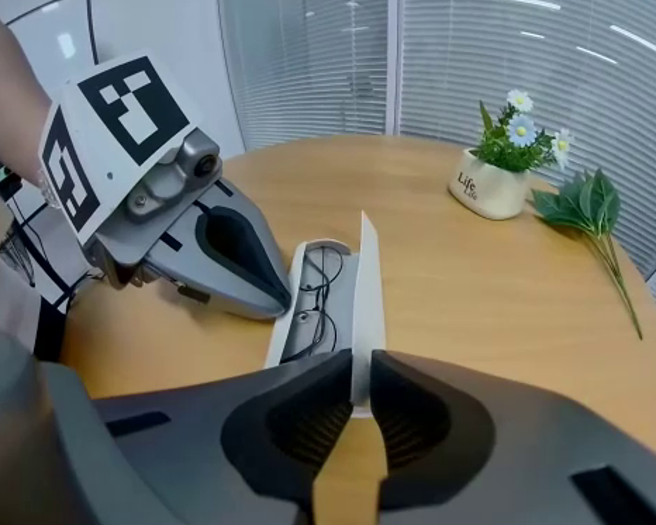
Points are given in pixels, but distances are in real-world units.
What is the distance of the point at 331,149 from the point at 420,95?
38.5cm

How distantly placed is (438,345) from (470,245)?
0.151 m

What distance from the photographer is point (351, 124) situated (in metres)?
0.788

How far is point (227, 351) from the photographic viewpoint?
0.591ft

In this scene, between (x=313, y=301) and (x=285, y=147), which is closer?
(x=313, y=301)

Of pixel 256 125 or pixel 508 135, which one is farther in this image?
pixel 256 125

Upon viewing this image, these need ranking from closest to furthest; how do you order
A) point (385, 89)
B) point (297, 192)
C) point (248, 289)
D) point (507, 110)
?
point (248, 289) < point (507, 110) < point (297, 192) < point (385, 89)

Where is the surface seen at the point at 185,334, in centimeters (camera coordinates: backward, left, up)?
(-19.5, 14.4, -7.3)

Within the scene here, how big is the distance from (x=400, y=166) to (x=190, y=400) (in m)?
0.496

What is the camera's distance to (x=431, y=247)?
0.243 m

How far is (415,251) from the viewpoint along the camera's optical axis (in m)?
0.241

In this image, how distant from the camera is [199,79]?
975 mm

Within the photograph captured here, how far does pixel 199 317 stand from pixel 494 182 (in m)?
0.408

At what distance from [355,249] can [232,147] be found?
60.78 inches

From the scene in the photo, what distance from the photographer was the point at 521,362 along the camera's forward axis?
0.131 metres

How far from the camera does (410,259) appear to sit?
9.17 inches

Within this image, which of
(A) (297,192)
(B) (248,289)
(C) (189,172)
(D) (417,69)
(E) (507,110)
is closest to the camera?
(C) (189,172)

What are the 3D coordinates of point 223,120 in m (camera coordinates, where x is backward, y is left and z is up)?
(-1.209, 0.736, 0.930)

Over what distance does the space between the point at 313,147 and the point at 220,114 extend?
3.626 feet

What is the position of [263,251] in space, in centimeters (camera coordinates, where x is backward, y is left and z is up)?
(-17.5, 5.3, 0.9)

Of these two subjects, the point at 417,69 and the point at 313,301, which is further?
the point at 417,69

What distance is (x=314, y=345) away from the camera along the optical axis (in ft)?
0.567

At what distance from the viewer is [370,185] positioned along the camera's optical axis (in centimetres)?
37.4
